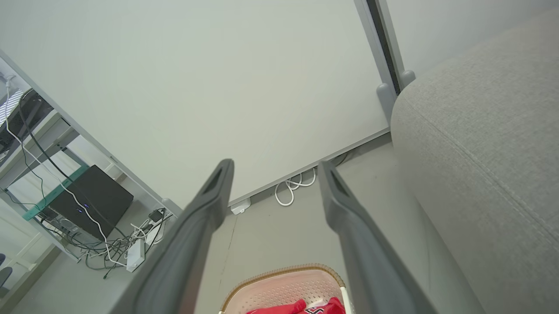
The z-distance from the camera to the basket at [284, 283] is 48.7 cm.
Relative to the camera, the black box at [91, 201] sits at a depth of 171.2 cm.
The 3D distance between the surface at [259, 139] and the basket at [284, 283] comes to 46.6 cm.
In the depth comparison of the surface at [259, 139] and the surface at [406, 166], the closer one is the surface at [406, 166].
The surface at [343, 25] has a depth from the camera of 58.3 cm.
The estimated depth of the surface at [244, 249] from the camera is 80.2 cm.
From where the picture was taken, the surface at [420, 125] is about 33.6 cm away.
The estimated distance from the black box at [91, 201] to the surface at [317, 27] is 212.5 cm.
